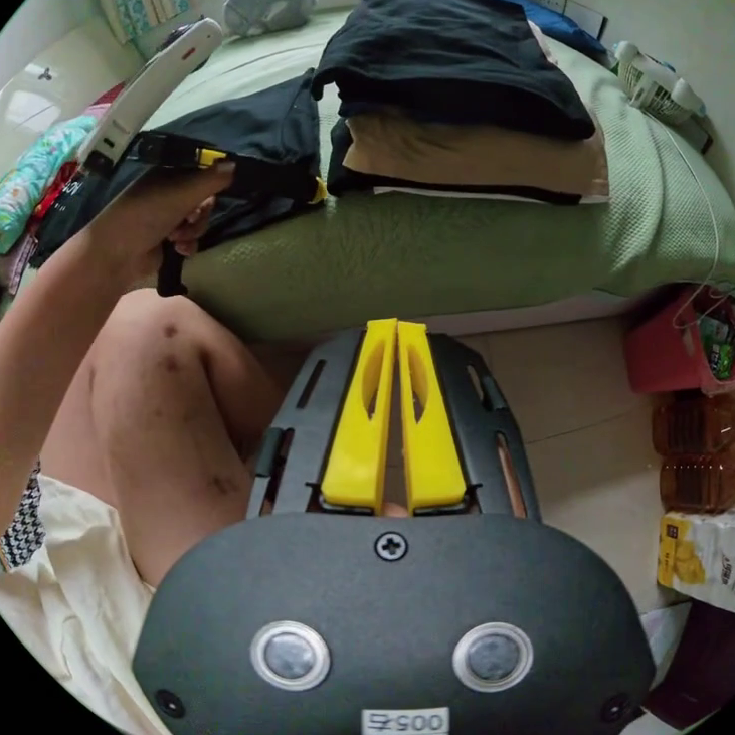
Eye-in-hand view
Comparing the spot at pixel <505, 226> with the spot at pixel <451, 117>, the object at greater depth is the spot at pixel <505, 226>.
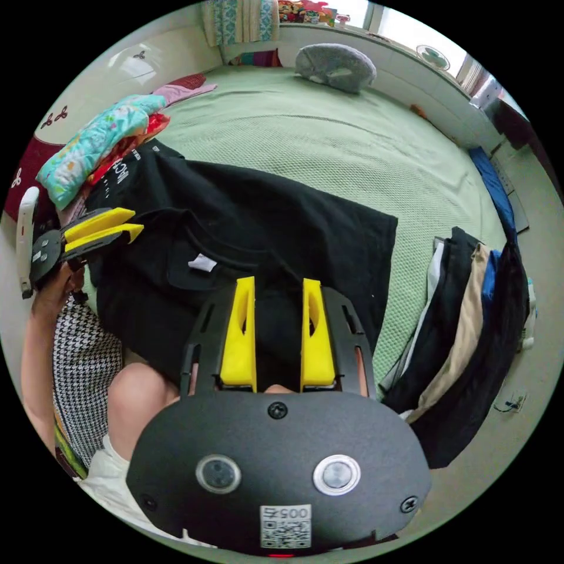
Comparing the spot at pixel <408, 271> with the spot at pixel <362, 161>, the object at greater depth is the spot at pixel <362, 161>.
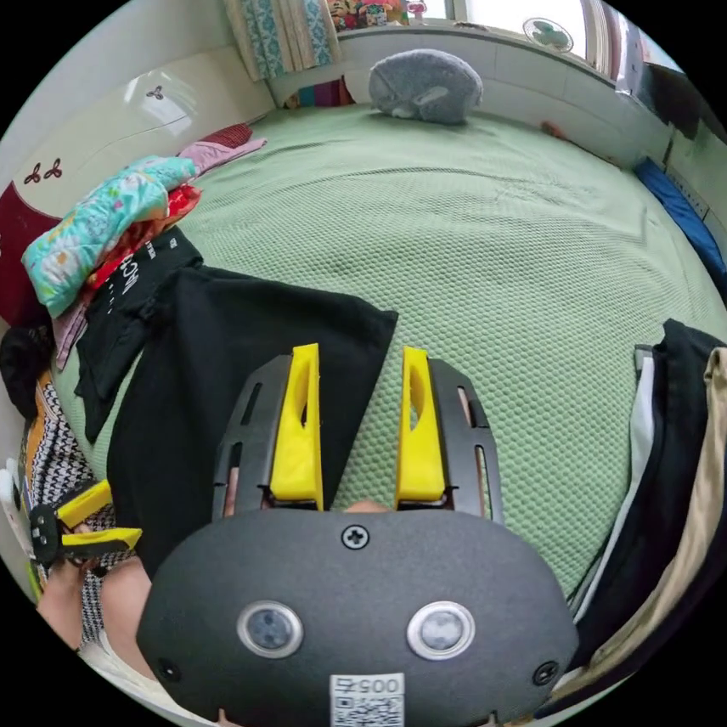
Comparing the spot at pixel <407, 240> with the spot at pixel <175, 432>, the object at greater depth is the spot at pixel <407, 240>.
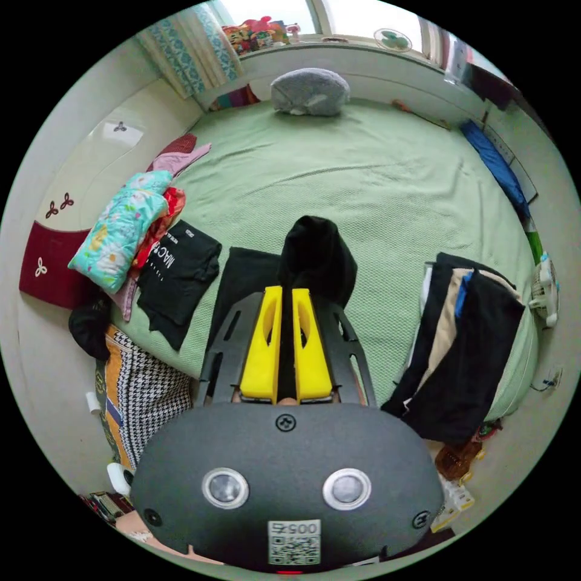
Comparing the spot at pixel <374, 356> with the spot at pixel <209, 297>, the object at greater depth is the spot at pixel <209, 297>.
